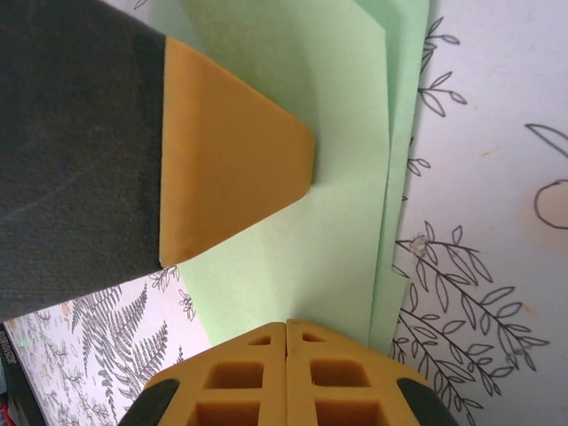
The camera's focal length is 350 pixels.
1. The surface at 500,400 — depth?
About 6.4 cm from the camera.
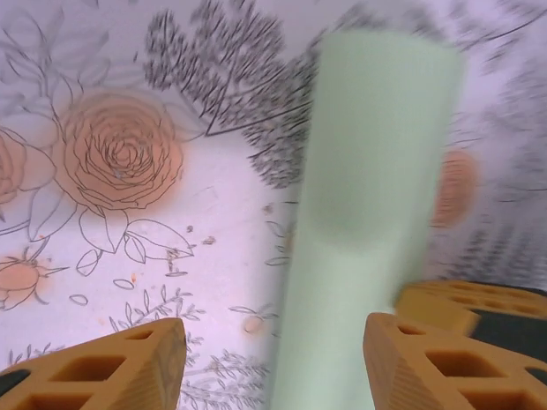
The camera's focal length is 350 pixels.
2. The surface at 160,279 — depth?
About 13.1 cm from the camera.
